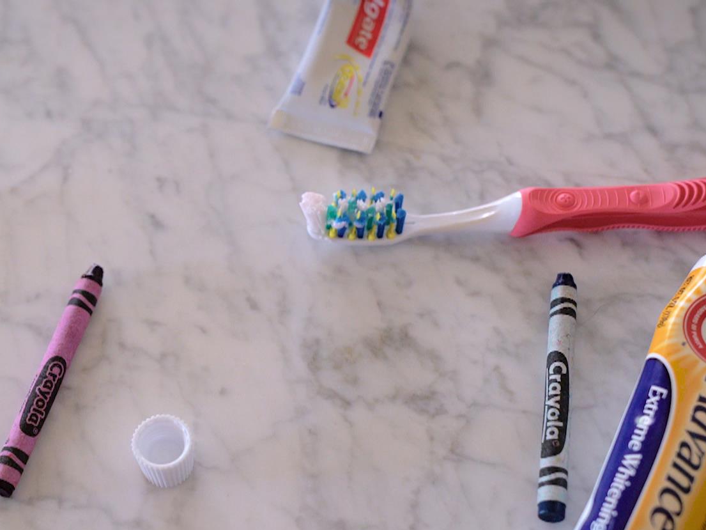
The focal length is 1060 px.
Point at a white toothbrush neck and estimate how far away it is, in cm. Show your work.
Pixel: (473, 218)
Endpoints: (405, 234), (521, 210)
Size in the image = √((521 − 405)² + (234 − 210)²) = 118 px
Physical size ≈ 4.6 cm
Depth = focal length × physical size / size in the image = 1060 × 4.6 / 118 = 41.3 cm
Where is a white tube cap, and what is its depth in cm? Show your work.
Pixel: (163, 450)
Endpoints: (153, 415), (174, 486)
Size in the image = √((174 − 153)² + (486 − 415)²) = 74 px
Physical size ≈ 2.5 cm
Depth = focal length × physical size / size in the image = 1060 × 2.5 / 74 = 35.8 cm
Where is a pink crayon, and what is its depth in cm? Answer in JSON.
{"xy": [46, 385], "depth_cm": 37.3}
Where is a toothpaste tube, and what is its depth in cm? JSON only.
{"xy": [667, 478], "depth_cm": 32.7}
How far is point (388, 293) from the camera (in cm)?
40.3
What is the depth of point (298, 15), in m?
0.475
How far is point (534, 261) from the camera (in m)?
0.412
